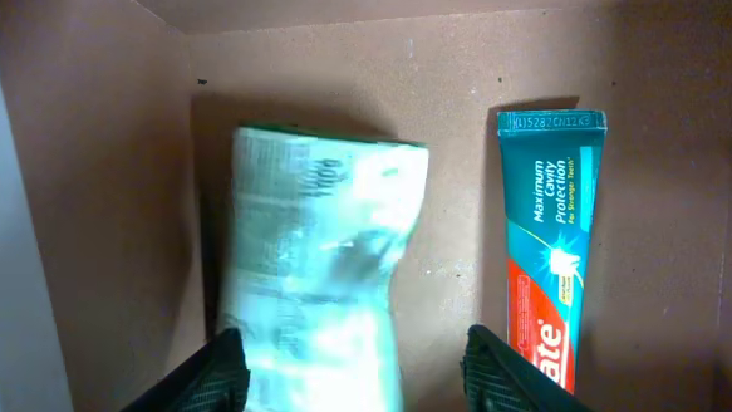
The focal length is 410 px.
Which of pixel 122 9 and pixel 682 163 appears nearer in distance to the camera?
pixel 122 9

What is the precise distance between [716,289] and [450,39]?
13.9 cm

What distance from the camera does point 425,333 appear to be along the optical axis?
153 millimetres

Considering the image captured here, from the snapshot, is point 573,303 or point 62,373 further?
point 573,303

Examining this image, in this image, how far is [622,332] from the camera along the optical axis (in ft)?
0.517

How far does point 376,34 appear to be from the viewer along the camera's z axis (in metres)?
0.134

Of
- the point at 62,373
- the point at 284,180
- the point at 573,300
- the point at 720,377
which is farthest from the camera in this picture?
the point at 720,377

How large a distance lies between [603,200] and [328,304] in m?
0.106

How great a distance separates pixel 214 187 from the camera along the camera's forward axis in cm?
13.9

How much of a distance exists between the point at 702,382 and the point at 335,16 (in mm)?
196

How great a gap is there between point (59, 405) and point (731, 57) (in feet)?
0.682

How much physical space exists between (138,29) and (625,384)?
0.206 m

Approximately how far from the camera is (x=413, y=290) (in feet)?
0.492

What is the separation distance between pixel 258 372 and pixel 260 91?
0.088 metres

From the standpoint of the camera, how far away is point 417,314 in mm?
151

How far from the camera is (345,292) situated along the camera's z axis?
115mm

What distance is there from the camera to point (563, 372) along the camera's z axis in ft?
0.445

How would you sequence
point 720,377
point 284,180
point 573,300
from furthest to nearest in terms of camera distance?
point 720,377 > point 573,300 > point 284,180

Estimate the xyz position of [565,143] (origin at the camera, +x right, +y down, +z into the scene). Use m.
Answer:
(0.065, -0.020, 0.133)

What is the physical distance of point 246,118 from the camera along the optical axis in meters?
0.136

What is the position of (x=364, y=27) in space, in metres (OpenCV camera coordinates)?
(0.000, -0.059, 0.134)

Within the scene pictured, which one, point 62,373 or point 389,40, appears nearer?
point 62,373

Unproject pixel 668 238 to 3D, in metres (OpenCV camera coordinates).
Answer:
(0.112, 0.012, 0.152)
